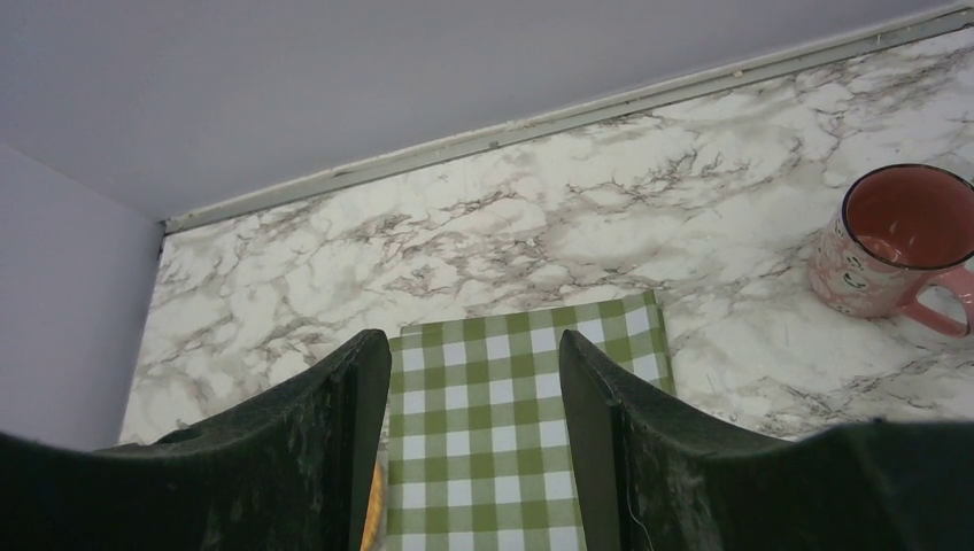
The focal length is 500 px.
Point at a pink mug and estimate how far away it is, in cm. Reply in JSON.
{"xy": [921, 243], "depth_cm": 39.6}
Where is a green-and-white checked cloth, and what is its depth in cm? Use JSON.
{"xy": [481, 482], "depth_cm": 49.4}
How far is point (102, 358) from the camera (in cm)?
71.4
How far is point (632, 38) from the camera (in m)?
0.55
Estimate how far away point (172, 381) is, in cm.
67.5
